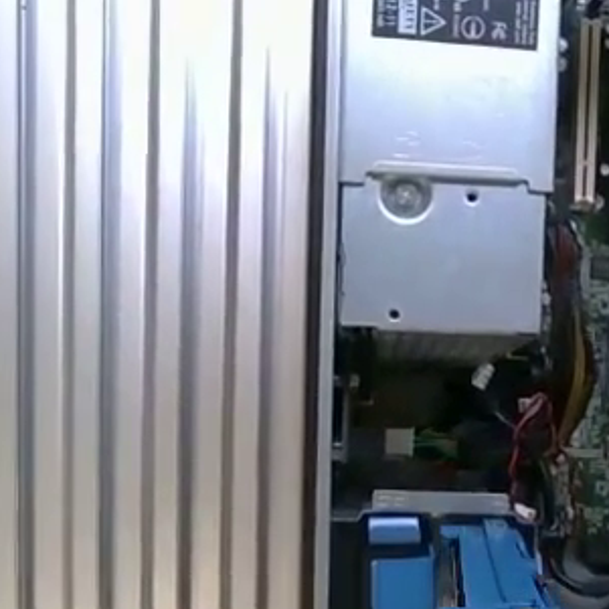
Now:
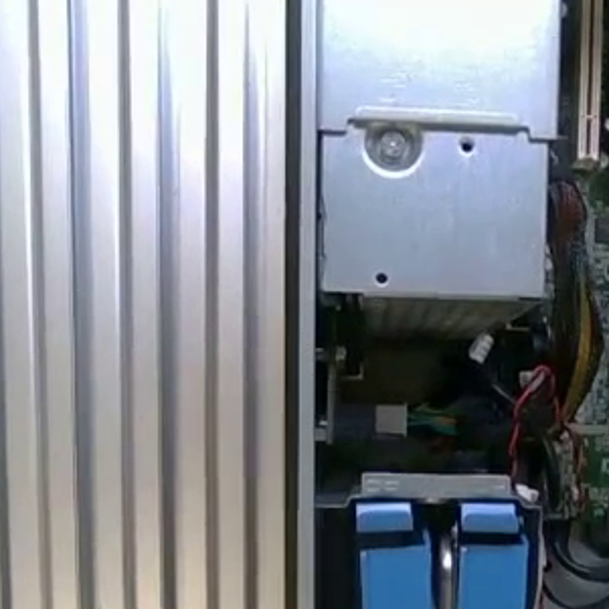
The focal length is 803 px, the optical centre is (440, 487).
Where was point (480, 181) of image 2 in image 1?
[484, 228]
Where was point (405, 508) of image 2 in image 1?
[413, 522]
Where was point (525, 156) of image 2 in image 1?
[524, 206]
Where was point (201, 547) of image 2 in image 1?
[215, 559]
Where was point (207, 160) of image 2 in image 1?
[229, 197]
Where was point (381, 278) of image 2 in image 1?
[394, 314]
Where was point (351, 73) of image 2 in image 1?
[369, 132]
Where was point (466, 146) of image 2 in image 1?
[471, 197]
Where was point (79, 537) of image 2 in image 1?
[101, 548]
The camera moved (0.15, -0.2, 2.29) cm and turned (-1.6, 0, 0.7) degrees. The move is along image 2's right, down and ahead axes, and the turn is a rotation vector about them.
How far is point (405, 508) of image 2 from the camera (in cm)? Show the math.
In image 1: (413, 522)
Lens distortion: small
With the camera's turn undone = (413, 522) rotated by (1.6, 0, -0.7) degrees = (413, 500)
Shift in x = 413 - 405 = 8 px, too small to triangulate
Estimated depth ≈ 23.4 cm
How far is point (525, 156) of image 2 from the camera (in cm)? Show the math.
In image 1: (524, 206)
Lens distortion: small
With the camera's turn undone = (524, 206) rotated by (1.6, 0, -0.7) degrees = (521, 180)
Shift in y = 180 - 156 = 24 px
Pixels from centre = 180 - 487 = -307 px
Depth = (focal length · move down - pixels from centre · move ahead) / shift = (803 · (-0.2) - (-307) · 2.29) / 24 = (-160.6 - (-703.03)) / 24 = 542.43 / 24 = 22.6 cm
